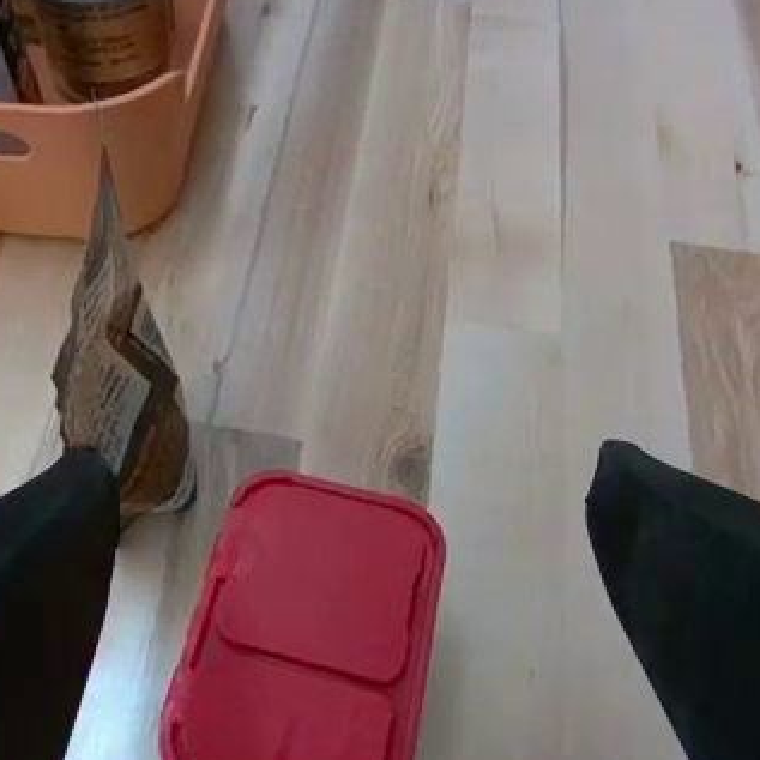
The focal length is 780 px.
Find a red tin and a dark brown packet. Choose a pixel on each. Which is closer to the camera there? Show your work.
Red tin: pixel (303, 629), depth ≈ 15.5 cm
Dark brown packet: pixel (113, 380), depth ≈ 20.7 cm
Compare the depths: 15.5 < 20.7
Closer to the camera: red tin
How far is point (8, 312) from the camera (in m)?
0.294
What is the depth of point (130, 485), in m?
0.218
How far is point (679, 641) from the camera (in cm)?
8.4
